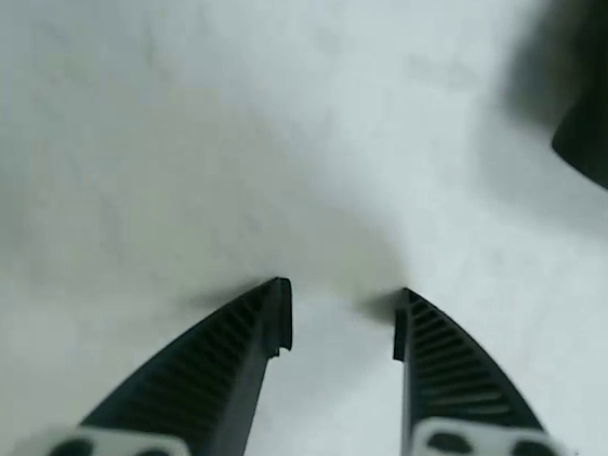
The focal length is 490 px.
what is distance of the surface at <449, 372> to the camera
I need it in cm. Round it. about 10 centimetres
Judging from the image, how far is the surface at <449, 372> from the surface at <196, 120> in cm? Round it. about 8 centimetres
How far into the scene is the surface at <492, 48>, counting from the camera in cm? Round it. about 11 centimetres
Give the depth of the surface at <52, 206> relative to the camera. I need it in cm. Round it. about 12 centimetres
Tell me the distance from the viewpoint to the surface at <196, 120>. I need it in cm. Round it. about 11 centimetres
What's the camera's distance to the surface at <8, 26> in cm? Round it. about 11 centimetres
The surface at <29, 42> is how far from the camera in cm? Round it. about 11 centimetres
